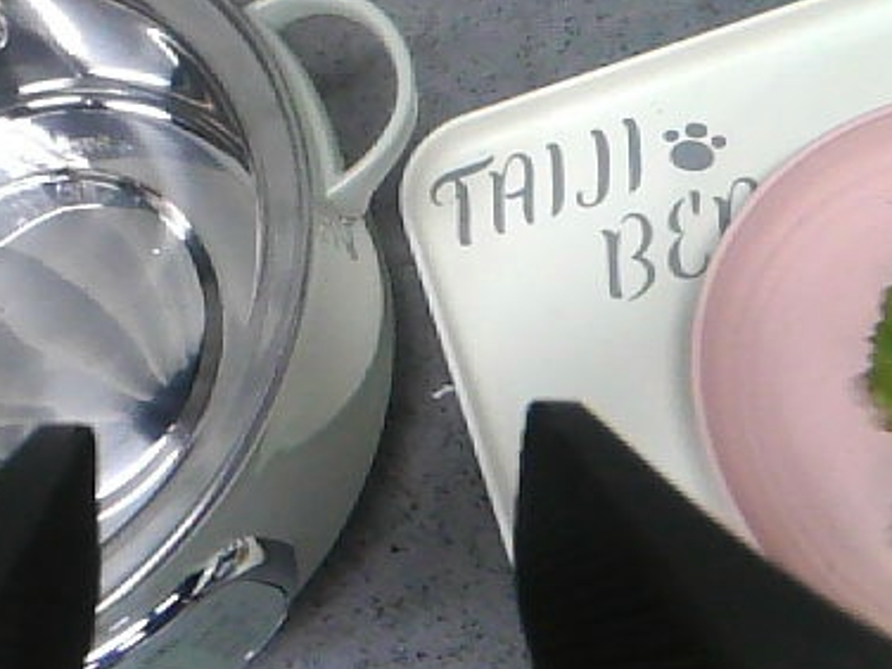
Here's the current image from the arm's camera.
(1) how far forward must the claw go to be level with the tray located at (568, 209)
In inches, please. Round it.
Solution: 12 in
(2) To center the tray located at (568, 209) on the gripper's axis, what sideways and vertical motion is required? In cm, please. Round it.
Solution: right: 10 cm; down: 9 cm
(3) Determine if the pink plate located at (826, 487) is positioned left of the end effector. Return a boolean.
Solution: false
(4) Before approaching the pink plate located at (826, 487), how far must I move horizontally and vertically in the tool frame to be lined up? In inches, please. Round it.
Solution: right: 7 in; down: 6 in
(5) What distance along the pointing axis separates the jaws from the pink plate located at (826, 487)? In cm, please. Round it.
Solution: 21 cm
